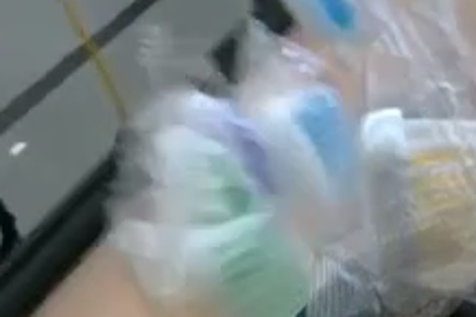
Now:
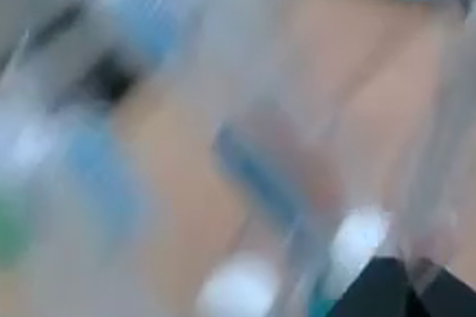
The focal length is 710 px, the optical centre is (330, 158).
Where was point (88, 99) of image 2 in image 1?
[220, 76]
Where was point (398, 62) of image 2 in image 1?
out of view
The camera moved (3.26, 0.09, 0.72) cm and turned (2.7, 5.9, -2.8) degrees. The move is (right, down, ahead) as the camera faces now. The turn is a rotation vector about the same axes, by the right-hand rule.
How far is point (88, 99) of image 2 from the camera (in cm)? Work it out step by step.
Same point in image 1: (220, 76)
Lens distortion: small
Corrected for the turn = (220, 76) rotated by (-2.7, -5.9, 2.8) degrees = (148, 101)
Disparity in x = 148 - 88 = 60 px
Pixels from centre = 148 - 330 = -182 px
Depth = (focal length * move right - pixels from centre * move ahead) / disparity = (710 * 3.26 - (-182) * 0.72) / 60 = (2314.6 - (-131.04)) / 60 = 2445.64 / 60 = 40.8 cm
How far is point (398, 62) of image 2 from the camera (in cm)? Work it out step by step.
Same point in image 1: out of view, so can't triangulate
Estimated depth ≈ 46.7 cm
